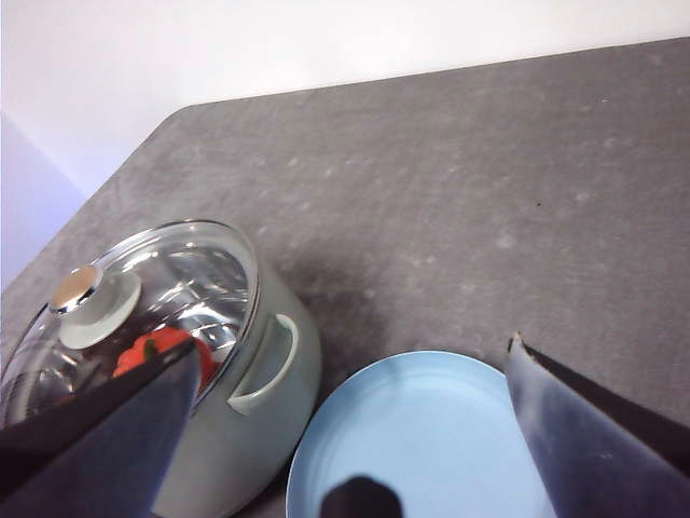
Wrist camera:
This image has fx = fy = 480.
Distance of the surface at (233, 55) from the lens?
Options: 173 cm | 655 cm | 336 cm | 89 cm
89 cm
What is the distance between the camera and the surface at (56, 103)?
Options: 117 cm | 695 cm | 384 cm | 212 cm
117 cm
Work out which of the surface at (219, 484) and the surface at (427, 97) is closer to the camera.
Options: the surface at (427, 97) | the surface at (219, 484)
the surface at (219, 484)
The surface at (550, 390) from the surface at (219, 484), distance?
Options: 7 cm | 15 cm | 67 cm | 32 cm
32 cm
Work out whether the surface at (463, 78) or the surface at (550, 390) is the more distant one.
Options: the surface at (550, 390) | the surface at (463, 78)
the surface at (463, 78)
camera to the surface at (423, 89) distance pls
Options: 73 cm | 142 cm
73 cm
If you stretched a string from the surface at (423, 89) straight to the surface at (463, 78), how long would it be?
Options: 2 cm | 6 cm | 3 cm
6 cm
